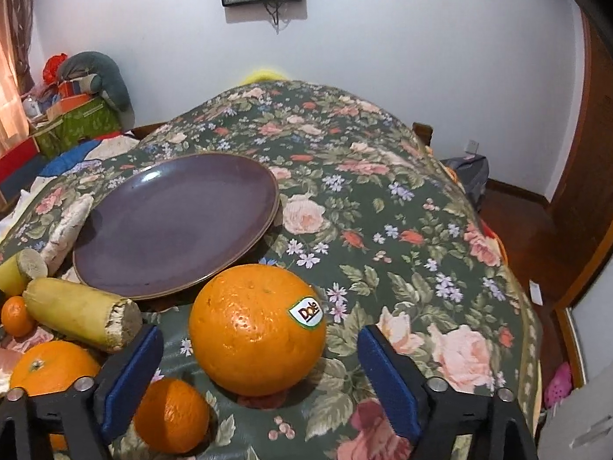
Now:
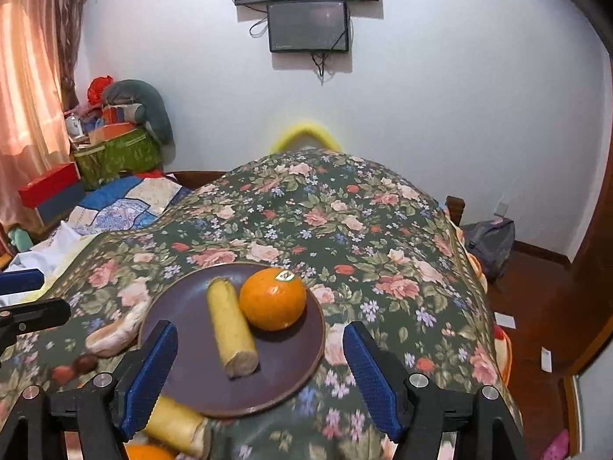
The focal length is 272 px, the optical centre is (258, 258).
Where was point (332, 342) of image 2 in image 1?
[291, 210]
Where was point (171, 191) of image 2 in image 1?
[129, 146]
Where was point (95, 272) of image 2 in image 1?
[42, 202]
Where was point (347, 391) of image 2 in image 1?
[316, 260]
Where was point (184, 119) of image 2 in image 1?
[140, 83]
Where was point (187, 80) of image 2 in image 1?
[141, 44]
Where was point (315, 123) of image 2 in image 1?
[272, 71]
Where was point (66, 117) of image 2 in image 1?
[23, 99]
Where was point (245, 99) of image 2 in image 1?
[200, 55]
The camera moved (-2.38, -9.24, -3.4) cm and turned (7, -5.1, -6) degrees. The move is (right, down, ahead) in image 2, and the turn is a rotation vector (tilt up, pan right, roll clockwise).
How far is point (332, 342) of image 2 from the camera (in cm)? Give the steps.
Match in image 1: (291, 210)
Lens distortion: small
Corrected for the turn = (291, 210) rotated by (-7, 5.1, 6) degrees = (318, 248)
Disparity in y = 248 - 342 = -94 px
Pixels from centre = 248 - 258 = -10 px
Depth = (focal length * move down - pixels from centre * move ahead) / disparity = (272 * (-9.24) - (-10) * (-3.4)) / (-94) = (-2513.28 - 34) / (-94) = -2547.28 / (-94) = 27.1 cm
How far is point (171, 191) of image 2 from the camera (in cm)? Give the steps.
Match in image 1: (129, 146)
Lens distortion: too large to triangulate
Depth by eye ~ 100.9 cm
